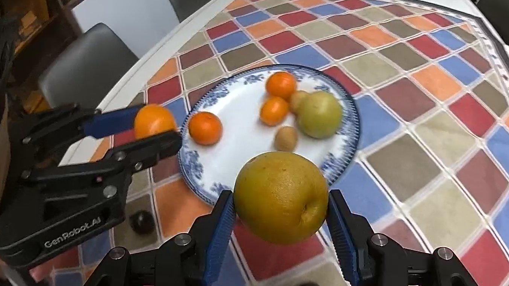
To sit in the horizontal centre of the image, should the plate at pixel (347, 114) move right or left? Answer: Left.
Seen from the camera, does the yellow pear have to move closer or farther to get over to the plate at pixel (347, 114)? Answer: Farther.
Toward the yellow pear in the image: is the plate at pixel (347, 114) moved up or down? Answer: Down.
is the yellow pear narrow enough for a gripper opening of 8 cm? Answer: Yes.
